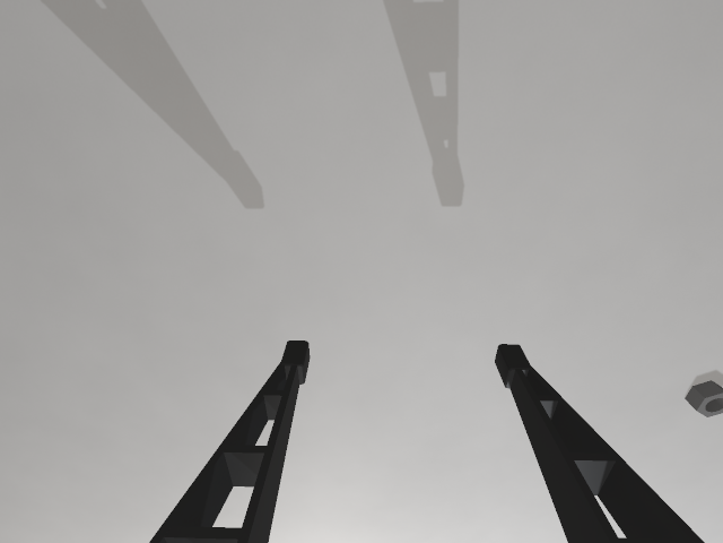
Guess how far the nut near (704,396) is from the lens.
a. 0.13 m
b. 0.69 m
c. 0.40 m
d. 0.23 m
d
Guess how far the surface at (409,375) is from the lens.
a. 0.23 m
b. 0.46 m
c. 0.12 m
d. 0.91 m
a
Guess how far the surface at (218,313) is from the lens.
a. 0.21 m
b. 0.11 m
a
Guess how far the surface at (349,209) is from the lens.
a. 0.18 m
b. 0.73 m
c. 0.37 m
a
